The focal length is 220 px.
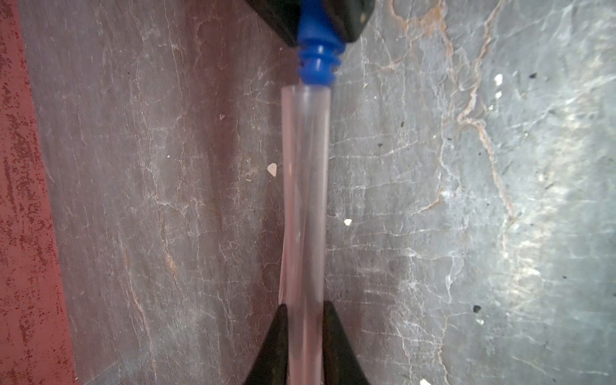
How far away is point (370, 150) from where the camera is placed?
0.124 metres

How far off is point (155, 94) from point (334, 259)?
214 millimetres

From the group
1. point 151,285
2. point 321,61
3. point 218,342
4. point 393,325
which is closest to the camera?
point 321,61

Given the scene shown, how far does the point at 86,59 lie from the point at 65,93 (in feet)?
0.263

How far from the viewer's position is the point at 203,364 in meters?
0.236

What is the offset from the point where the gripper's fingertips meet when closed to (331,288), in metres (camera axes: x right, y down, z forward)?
(0.017, 0.012, 0.054)

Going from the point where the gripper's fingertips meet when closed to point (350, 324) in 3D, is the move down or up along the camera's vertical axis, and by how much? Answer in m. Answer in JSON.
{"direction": "down", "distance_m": 0.034}

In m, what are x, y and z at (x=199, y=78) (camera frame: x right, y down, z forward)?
(-0.088, -0.086, 0.176)

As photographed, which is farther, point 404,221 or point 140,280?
point 140,280

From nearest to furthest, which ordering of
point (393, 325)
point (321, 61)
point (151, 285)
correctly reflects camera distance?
point (321, 61)
point (393, 325)
point (151, 285)

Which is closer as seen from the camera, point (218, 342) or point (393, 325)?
point (393, 325)

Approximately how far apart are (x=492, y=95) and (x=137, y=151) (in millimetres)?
298

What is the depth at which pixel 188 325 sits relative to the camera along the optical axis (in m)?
0.238

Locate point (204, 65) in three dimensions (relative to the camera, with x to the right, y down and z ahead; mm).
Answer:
(-81, -93, 172)

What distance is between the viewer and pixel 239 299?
0.193 meters

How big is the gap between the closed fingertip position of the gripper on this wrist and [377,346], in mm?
77

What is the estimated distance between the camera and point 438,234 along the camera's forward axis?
0.115 metres

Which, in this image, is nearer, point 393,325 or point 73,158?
point 393,325

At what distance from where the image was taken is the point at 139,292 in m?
0.279

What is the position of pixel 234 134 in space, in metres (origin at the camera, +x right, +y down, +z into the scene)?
(-0.056, -0.041, 0.168)

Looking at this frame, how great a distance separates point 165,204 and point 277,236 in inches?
5.49

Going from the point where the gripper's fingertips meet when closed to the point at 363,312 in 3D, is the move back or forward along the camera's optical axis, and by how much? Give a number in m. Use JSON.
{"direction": "forward", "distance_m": 0.046}

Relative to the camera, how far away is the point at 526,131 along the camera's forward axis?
9.4 centimetres

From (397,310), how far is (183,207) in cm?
19.8

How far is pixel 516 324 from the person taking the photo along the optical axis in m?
0.105

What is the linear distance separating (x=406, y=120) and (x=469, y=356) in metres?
0.123

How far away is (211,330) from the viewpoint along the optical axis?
0.219 metres
